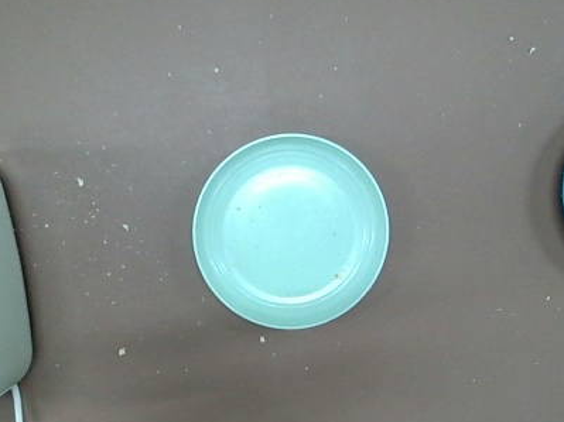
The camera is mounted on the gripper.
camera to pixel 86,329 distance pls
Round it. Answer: 57 cm
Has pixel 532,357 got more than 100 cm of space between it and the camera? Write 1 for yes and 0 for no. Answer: 0
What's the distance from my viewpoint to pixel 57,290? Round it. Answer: 56 cm
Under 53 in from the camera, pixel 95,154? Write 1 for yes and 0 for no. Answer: 1
